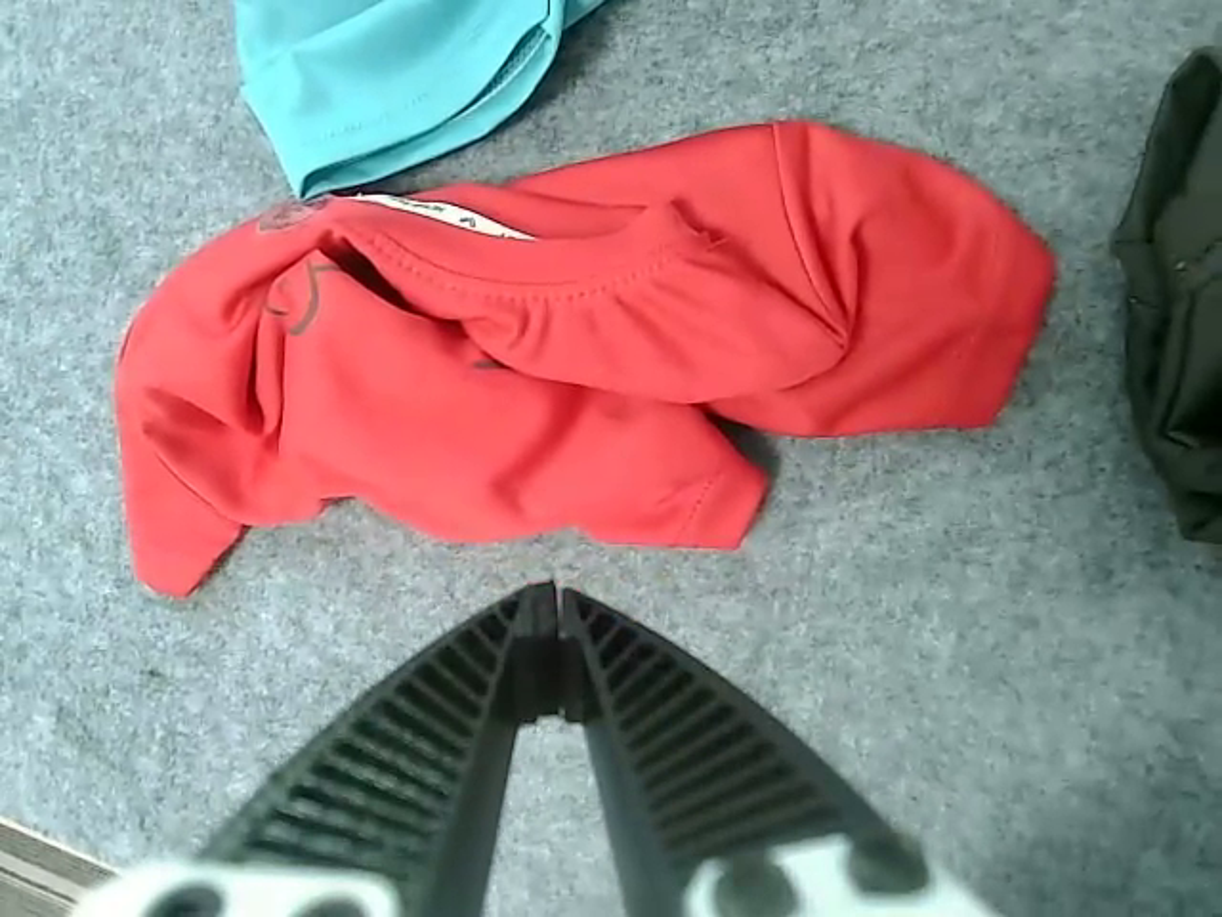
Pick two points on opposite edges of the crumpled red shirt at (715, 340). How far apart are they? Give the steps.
True size ≈ 29.5 cm
Edge pixels: (121, 443), (1053, 283)
Size in pixels = √((1053 - 121)² + (443 - 283)²) = 946 px
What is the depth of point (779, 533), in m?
0.260
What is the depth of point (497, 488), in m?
0.249
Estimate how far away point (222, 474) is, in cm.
29.0
